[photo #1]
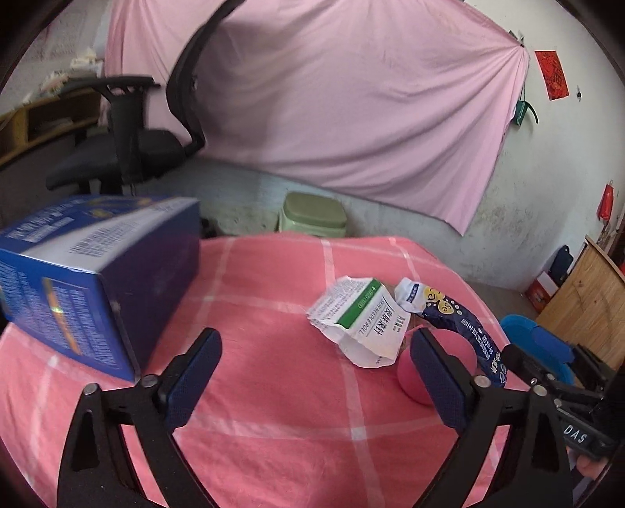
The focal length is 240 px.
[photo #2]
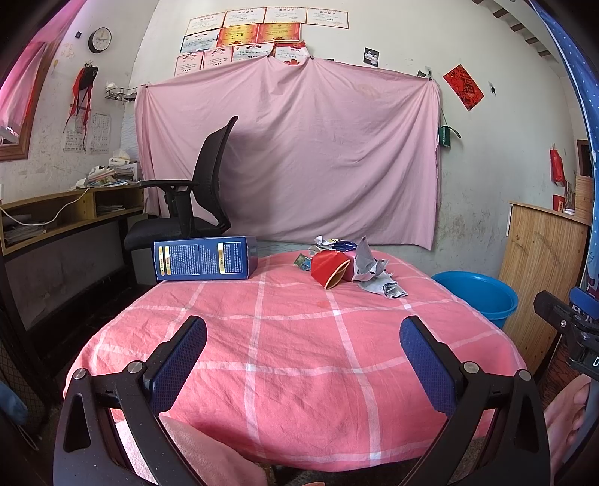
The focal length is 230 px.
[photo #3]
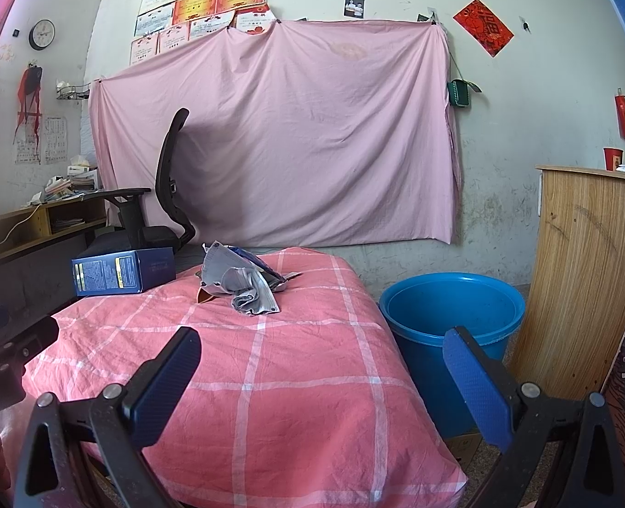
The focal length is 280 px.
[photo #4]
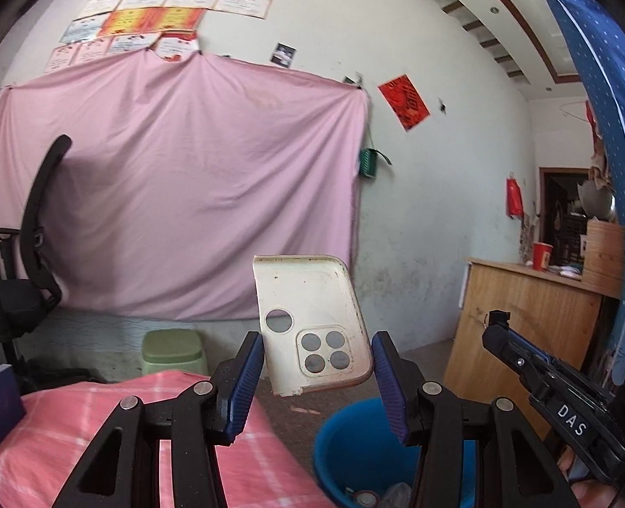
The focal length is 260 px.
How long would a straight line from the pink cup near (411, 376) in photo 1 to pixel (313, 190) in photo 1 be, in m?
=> about 0.942 m
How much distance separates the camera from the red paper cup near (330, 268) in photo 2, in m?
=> about 0.376 m
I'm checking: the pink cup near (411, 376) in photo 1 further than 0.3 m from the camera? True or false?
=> false
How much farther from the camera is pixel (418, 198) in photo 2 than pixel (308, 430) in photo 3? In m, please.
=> 1.096 m
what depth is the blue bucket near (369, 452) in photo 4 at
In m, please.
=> about 0.376 m
